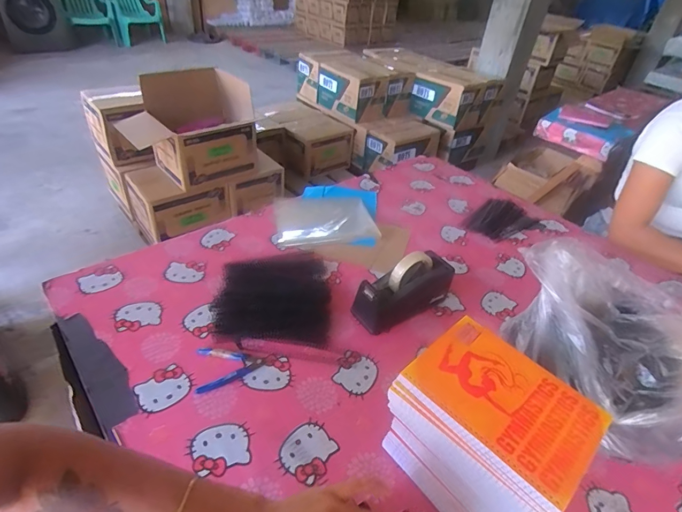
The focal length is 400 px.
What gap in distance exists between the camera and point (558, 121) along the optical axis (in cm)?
207.3

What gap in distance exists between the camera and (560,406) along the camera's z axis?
1.518ft

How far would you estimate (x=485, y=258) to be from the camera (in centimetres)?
102.2

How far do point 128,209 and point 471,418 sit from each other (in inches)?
96.33

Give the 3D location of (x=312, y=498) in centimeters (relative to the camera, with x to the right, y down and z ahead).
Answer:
(-2.7, 22.8, 37.7)

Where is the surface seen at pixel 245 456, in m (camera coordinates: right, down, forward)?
(-0.138, 0.290, 0.581)

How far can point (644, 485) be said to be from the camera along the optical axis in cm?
59.9

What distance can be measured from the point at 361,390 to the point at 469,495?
0.776 ft

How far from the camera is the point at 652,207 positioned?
1.00 m

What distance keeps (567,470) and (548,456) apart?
2.0 cm

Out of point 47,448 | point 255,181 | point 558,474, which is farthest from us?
point 255,181

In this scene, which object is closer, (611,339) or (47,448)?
(47,448)

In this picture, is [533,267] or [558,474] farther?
[533,267]

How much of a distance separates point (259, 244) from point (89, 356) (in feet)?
1.41

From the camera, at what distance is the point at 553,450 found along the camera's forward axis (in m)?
0.42

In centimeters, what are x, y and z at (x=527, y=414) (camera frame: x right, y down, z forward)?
(20.9, 17.8, 45.0)

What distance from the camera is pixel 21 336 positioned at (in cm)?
181.6

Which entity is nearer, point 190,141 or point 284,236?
point 284,236

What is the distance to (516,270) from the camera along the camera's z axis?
1.00 metres

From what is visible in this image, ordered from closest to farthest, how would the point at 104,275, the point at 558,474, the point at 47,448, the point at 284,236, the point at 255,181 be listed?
1. the point at 47,448
2. the point at 558,474
3. the point at 104,275
4. the point at 284,236
5. the point at 255,181

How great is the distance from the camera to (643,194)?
39.37 inches

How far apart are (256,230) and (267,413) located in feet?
1.70

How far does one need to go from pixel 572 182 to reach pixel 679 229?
1407 millimetres
